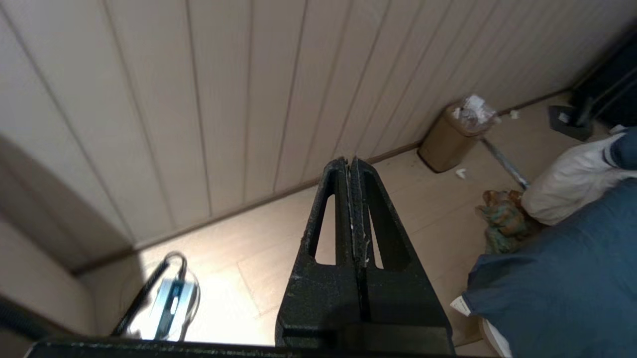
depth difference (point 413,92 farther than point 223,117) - 295 mm
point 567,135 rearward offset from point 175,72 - 1311 mm
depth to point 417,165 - 1437 mm
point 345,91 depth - 843 mm
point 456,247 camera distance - 1281 mm
